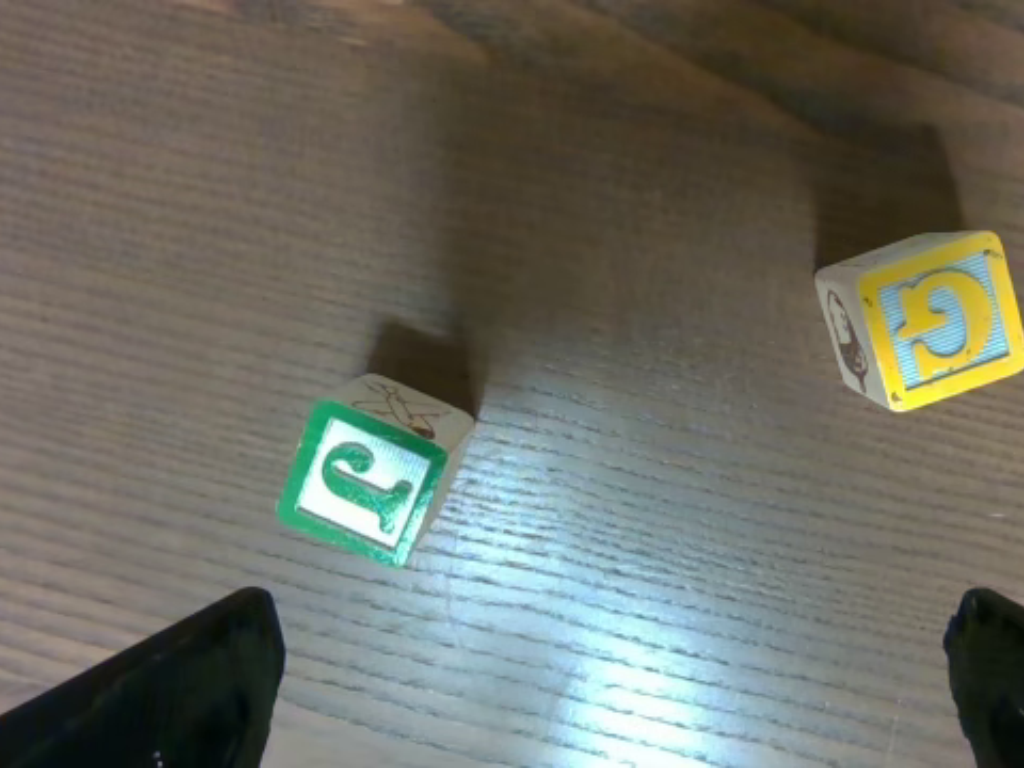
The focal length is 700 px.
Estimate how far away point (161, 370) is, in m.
0.17
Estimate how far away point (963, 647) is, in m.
0.09
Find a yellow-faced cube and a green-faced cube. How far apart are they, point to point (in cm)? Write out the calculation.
Yellow-faced cube: pixel (918, 297), depth ~ 13.8 cm
Green-faced cube: pixel (382, 444), depth ~ 14.4 cm
Gap in the image plane ~ 11.3 cm
Depth gap = 14.4 - 13.8 = 0.6 cm
Total distance = sqrt(gap in the image plane**2 + depth gap**2) = sqrt(11.3**2 + 0.6**2) = 11.3 cm
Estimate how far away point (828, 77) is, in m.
0.16
